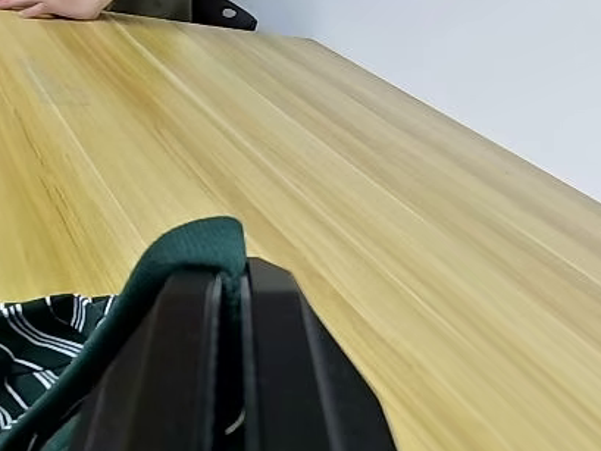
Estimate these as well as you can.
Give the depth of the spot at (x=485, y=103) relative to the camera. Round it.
Roughly 80 cm.

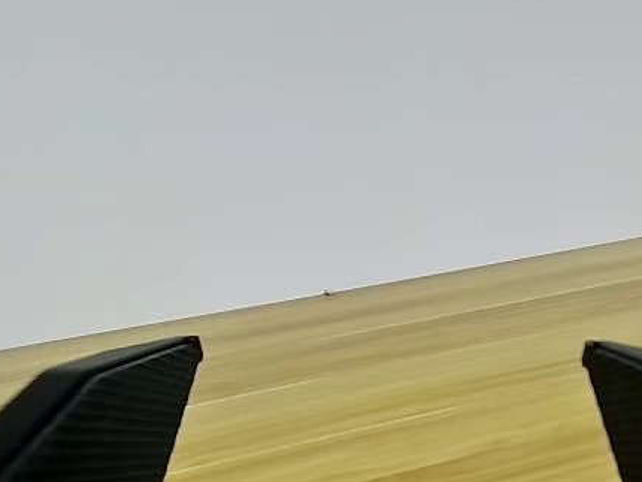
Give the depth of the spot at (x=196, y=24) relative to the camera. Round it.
Roughly 71 cm.

